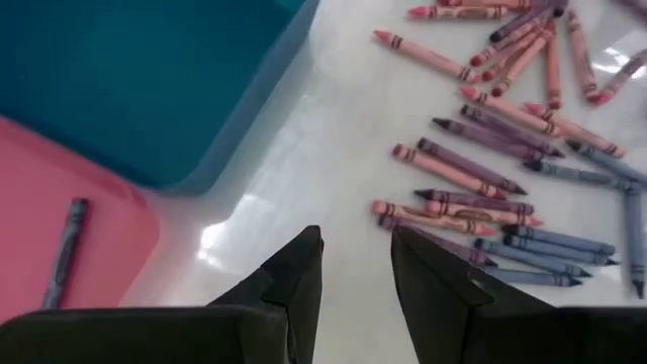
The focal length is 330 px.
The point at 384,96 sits 26 centimeters from the camera.
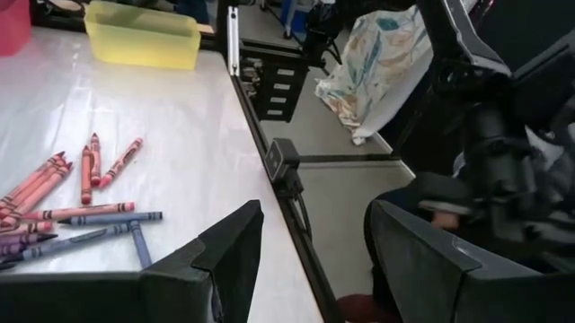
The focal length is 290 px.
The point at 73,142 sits 36 centimeters from the camera.
